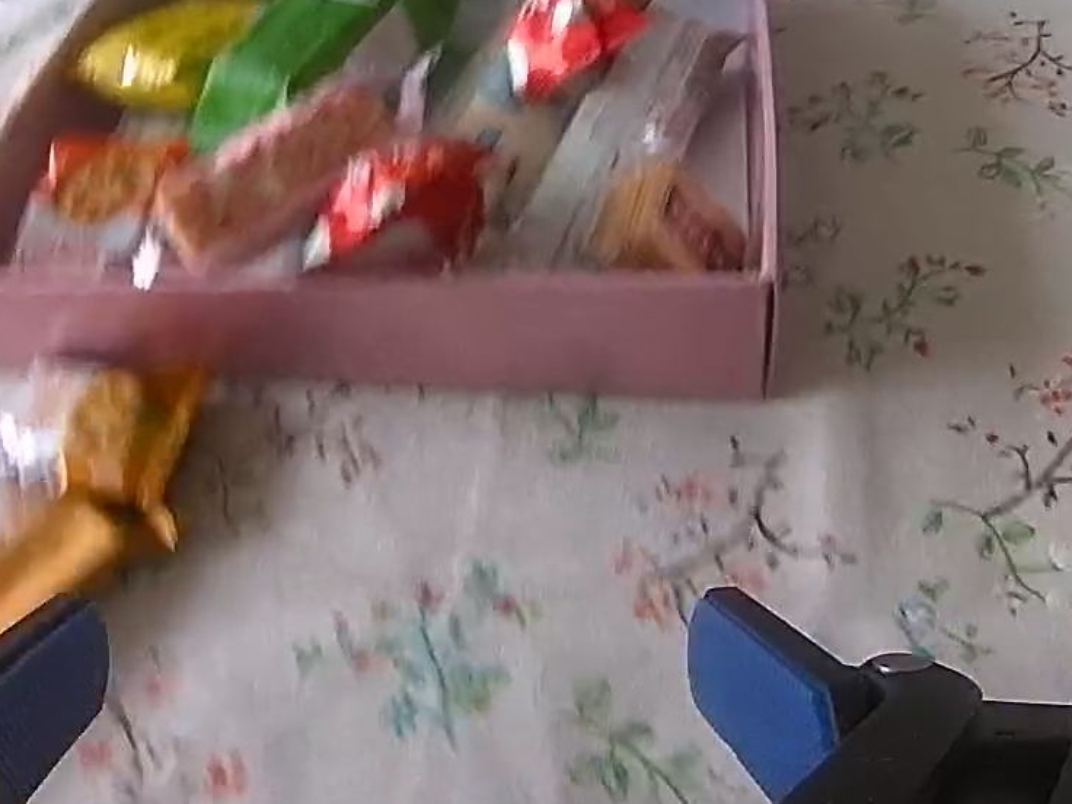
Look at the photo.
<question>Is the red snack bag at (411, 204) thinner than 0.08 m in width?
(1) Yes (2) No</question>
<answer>(1)</answer>
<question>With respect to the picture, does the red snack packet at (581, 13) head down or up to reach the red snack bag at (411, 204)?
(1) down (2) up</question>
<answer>(1)</answer>
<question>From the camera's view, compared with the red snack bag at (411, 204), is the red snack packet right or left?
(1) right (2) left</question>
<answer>(1)</answer>
